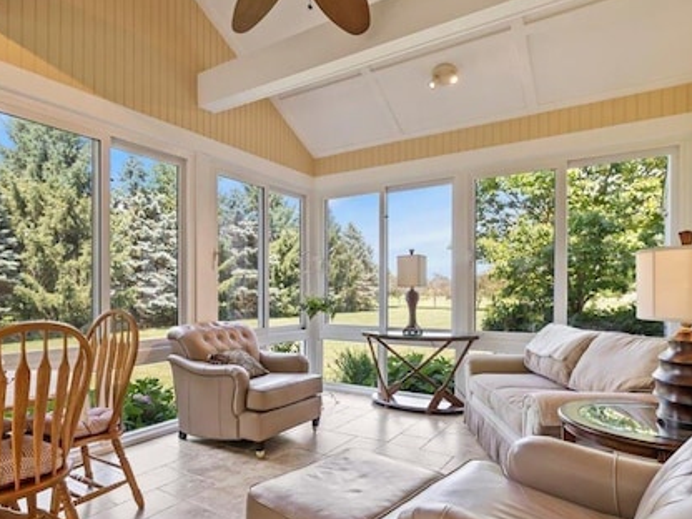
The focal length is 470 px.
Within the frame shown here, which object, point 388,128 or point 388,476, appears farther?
point 388,128

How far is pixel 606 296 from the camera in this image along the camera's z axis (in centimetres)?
430

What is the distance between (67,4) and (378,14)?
216 cm

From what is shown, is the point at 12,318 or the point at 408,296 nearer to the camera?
the point at 12,318

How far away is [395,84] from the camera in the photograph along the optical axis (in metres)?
4.76

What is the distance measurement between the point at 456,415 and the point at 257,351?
1956 millimetres

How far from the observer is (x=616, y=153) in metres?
4.39

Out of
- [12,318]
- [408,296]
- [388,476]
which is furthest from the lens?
[408,296]

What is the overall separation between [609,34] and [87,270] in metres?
4.35

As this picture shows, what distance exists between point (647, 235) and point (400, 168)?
91.5 inches

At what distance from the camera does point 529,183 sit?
4.71 meters

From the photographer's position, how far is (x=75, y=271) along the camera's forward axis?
3.17 metres

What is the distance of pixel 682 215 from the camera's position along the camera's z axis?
411 centimetres

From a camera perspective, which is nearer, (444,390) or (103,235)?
(103,235)

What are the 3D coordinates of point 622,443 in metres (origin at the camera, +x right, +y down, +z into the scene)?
(1.08, 0.73, 1.92)

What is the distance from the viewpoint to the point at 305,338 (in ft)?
18.1

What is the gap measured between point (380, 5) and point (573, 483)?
10.5ft

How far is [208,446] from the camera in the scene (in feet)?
11.1

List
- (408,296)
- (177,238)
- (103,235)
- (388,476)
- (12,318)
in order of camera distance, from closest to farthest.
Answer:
(388,476) < (12,318) < (103,235) < (177,238) < (408,296)

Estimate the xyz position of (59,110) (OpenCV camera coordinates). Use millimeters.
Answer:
(-1991, -1024, 3116)

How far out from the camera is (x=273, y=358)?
13.3ft

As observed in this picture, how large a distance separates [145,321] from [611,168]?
167 inches

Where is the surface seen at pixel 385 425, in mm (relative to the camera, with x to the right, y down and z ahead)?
(328, 1468, 4068)
